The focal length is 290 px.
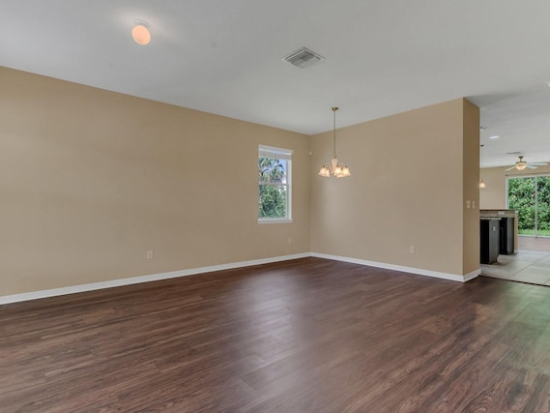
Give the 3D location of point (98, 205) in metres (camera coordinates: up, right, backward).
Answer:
(0.01, -2.51, -4.20)

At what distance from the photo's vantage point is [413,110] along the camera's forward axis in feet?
16.4

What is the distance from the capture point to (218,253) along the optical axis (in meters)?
5.40

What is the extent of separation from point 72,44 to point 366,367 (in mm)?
4077

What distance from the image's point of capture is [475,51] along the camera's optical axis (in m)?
3.06

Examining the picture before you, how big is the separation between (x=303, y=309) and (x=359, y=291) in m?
1.07

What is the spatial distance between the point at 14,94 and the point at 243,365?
4183 millimetres

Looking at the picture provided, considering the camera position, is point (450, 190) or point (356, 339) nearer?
point (356, 339)

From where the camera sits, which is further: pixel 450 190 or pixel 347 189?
pixel 347 189

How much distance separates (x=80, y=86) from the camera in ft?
13.3

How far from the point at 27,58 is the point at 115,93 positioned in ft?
3.52

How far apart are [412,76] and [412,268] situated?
3.12 m

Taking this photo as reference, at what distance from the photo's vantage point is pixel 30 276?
3748mm

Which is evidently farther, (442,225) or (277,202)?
(277,202)

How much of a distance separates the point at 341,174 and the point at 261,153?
2.09m

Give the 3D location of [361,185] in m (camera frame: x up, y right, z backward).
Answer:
(0.43, 1.75, -5.84)

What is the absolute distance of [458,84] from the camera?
3905 mm

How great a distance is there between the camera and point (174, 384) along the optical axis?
1946 millimetres

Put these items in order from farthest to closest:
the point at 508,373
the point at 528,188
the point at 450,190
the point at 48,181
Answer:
the point at 528,188 → the point at 450,190 → the point at 48,181 → the point at 508,373

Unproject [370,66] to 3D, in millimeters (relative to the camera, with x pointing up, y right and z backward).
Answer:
(1655, 1132, -3433)

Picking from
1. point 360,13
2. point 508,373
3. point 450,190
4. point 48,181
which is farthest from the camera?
point 450,190

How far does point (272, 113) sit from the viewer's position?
208 inches

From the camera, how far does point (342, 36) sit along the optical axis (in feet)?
9.26
